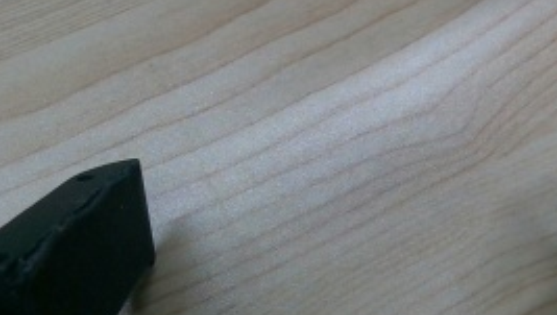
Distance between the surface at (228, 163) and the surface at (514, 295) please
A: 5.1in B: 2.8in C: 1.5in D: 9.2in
B
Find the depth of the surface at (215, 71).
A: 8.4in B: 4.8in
B
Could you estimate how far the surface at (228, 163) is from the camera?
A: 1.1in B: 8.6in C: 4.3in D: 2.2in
C
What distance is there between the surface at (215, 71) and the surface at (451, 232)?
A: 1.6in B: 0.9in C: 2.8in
C
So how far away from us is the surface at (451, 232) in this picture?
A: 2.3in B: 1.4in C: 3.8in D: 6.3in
C
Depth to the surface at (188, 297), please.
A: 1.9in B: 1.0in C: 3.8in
C
